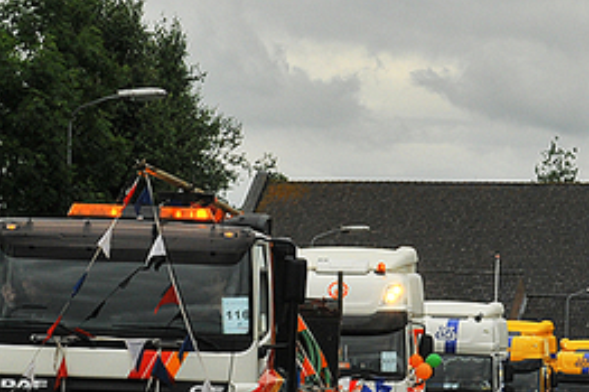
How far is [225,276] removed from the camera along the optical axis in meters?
16.5

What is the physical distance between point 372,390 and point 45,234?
14024mm

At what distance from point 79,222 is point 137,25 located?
57.9m

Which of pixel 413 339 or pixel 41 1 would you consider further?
pixel 41 1

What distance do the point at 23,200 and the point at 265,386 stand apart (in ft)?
85.8

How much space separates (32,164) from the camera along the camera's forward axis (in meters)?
41.6

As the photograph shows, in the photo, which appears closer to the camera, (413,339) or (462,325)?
(413,339)

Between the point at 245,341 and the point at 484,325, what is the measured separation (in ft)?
79.7

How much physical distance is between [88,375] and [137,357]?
1.50 ft

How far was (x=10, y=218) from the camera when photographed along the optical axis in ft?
55.8

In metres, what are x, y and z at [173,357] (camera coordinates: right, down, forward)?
(-1.04, 1.38, 16.06)

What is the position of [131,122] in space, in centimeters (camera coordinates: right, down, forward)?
(-588, -265, 6772)

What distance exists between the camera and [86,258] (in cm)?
1653

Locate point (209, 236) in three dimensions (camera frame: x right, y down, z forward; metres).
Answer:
(-0.76, 0.36, 16.68)

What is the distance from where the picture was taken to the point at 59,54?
143 feet

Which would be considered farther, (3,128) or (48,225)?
(3,128)

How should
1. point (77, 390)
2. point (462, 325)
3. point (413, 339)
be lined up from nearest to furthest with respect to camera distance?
1. point (77, 390)
2. point (413, 339)
3. point (462, 325)

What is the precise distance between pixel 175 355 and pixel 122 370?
48 centimetres

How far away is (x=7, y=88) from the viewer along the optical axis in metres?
43.1

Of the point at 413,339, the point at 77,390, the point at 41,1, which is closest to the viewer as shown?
the point at 77,390

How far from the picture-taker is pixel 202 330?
16243mm

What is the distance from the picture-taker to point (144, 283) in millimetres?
16398

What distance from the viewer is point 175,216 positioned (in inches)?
671
